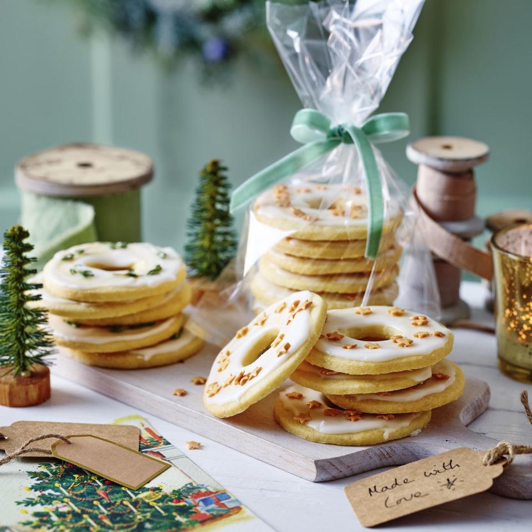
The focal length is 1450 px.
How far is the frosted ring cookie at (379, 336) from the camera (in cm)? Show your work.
Edge pixels: (315, 342), (453, 341)
Physical size ≈ 6.5 cm
Apparent size = √((453 - 315)² + (342 - 341)²) = 138 px
Distance from the camera = focal length · physical size / apparent size = 1450 · 6.5 / 138 = 68.3 cm
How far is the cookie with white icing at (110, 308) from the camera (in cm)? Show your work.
Edge pixels: (29, 302), (158, 305)
Physical size ≈ 6.6 cm
Apparent size = √((158 - 29)² + (305 - 302)²) = 129 px
Distance from the camera = focal length · physical size / apparent size = 1450 · 6.6 / 129 = 74.2 cm
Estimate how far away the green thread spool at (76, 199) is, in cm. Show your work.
Edge pixels: (14, 174), (154, 174)
Physical size ≈ 8.4 cm
Apparent size = 154 - 14 = 140 px
Distance from the camera = focal length · physical size / apparent size = 1450 · 8.4 / 140 = 87.0 cm
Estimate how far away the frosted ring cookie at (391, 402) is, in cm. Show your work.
Edge pixels: (334, 404), (460, 367)
Physical size ≈ 6.1 cm
Apparent size = √((460 - 334)² + (404 - 367)²) = 131 px
Distance from the camera = focal length · physical size / apparent size = 1450 · 6.1 / 131 = 67.5 cm
